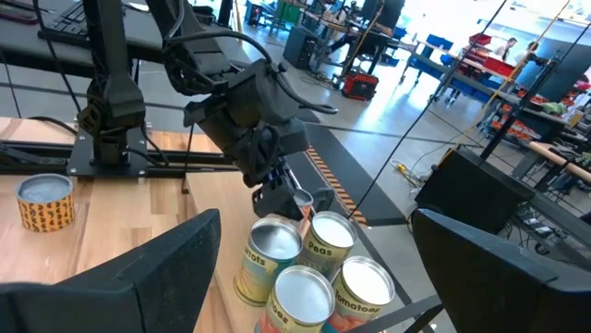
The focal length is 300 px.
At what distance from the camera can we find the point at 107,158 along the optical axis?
0.54 meters

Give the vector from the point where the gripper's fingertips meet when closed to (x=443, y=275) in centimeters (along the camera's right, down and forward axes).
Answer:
(3.4, 1.3, -2.0)

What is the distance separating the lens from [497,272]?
6.9 cm

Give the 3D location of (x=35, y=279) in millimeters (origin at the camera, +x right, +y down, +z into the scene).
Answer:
(-328, 142, 377)

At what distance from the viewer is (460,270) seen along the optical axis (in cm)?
8.1

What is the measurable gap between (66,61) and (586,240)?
2.95 m

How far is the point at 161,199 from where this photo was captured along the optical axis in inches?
21.92

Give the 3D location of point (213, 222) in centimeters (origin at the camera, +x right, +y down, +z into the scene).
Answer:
(-2.6, 1.7, 9.7)

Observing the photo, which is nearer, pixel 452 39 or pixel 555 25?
pixel 555 25

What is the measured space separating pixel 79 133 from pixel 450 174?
2.35 metres

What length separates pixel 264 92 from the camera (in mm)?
334

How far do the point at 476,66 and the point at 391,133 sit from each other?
70.87 inches

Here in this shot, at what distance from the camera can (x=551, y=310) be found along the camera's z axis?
0.06 metres

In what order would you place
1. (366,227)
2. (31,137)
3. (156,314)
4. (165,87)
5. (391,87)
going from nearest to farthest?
(156,314) < (31,137) < (366,227) < (165,87) < (391,87)

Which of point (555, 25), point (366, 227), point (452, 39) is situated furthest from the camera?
point (452, 39)

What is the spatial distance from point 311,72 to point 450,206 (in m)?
3.25

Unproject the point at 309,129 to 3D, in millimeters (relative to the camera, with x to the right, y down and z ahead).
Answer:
(172, -407, 3102)

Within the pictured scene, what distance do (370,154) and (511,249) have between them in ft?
10.20

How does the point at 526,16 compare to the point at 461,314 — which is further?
the point at 526,16

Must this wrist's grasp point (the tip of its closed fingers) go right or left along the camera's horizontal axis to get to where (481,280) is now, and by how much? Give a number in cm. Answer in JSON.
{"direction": "right", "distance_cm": 3.7}

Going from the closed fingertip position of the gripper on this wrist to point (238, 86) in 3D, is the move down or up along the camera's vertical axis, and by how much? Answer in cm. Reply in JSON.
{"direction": "up", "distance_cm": 11.5}

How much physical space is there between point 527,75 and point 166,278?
3580mm

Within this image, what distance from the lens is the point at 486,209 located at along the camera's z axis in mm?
2139

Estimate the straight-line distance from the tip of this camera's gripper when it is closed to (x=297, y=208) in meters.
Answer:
0.32

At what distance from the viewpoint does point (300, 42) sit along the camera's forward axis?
15.176 feet

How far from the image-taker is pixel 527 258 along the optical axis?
6.7 cm

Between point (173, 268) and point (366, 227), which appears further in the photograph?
point (366, 227)
